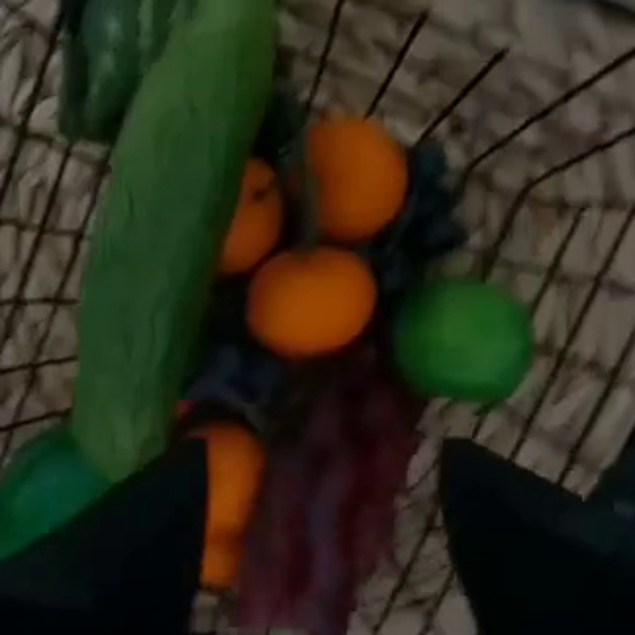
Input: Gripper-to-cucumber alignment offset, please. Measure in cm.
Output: left 4.0 / up 2.8
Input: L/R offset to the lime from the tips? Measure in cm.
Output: right 5.7
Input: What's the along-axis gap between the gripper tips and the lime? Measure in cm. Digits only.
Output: 11.9
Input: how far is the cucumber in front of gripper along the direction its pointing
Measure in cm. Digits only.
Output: 7.9
